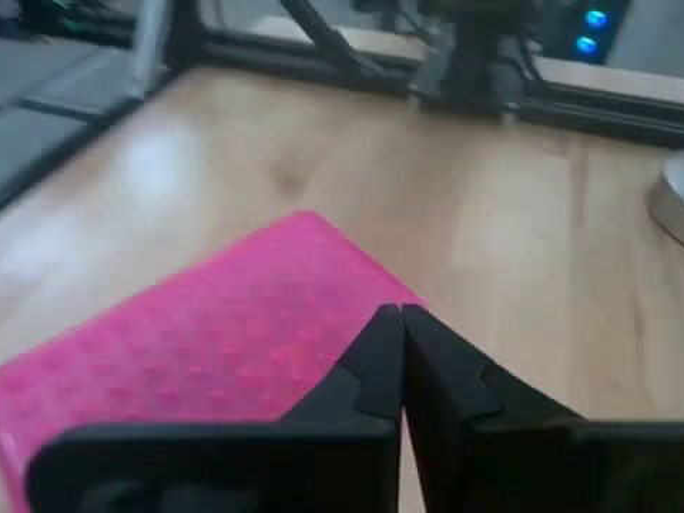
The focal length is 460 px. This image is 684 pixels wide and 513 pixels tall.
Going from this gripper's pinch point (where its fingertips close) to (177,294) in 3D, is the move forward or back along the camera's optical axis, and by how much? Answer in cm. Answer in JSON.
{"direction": "forward", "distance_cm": 14.9}

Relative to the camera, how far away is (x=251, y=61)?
1.928 feet

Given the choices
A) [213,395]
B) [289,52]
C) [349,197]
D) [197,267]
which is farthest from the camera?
[289,52]

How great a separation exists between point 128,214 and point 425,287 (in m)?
0.258

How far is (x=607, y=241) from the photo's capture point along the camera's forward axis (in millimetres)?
382

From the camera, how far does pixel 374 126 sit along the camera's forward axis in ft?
1.658

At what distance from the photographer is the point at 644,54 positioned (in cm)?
265.4

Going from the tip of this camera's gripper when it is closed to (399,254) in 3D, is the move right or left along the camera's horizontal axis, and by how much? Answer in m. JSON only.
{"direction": "right", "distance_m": 0.032}

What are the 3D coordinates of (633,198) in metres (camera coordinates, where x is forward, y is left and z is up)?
(0.422, -0.275, 0.054)

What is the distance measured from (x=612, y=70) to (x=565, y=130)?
186mm

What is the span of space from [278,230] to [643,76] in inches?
22.84

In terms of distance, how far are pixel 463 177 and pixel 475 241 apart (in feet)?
0.292

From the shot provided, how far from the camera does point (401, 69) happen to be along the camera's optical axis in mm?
554

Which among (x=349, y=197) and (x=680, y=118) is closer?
(x=349, y=197)

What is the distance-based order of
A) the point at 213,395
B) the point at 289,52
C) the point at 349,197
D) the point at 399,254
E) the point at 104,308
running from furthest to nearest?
the point at 289,52, the point at 349,197, the point at 399,254, the point at 104,308, the point at 213,395

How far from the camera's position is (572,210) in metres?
0.409

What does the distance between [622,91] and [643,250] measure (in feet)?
0.929

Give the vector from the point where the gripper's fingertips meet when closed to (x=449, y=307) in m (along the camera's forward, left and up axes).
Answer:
(0.224, -0.064, -0.018)

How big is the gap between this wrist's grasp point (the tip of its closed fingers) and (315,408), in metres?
0.051

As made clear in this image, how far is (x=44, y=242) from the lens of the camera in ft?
1.234

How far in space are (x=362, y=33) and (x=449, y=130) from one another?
24.1cm

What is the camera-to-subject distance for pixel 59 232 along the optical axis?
1.260ft

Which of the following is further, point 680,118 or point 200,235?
point 680,118

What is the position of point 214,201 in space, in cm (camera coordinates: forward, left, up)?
(41.3, 11.2, 4.9)

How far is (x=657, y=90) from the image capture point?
55.8cm

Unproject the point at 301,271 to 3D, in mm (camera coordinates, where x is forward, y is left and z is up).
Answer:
(270, 23, -9)

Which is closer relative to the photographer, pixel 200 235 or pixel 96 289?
pixel 96 289
